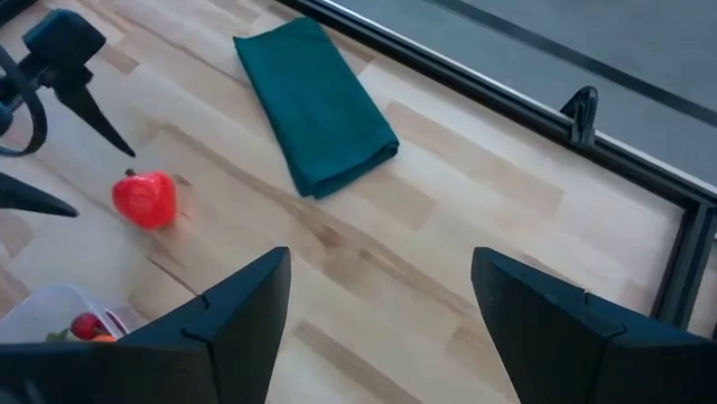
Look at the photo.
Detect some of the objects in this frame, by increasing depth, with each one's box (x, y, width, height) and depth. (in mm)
red toy fruit: [69, 312, 37, 28]; 316 mm
clear plastic container: [0, 284, 131, 59]; 350 mm
red toy fruit: [112, 169, 65, 61]; 351 mm
green folded cloth: [234, 18, 165, 181]; 414 mm

